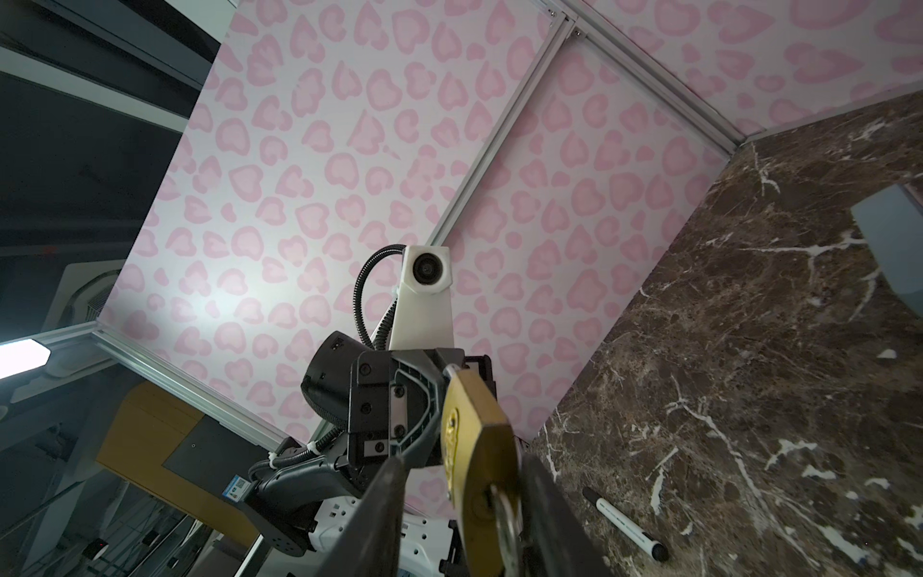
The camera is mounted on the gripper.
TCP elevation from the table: 32 centimetres
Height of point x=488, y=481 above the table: 32 centimetres
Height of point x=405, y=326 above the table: 35 centimetres
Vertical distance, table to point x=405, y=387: 33 centimetres
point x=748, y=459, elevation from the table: 0 centimetres
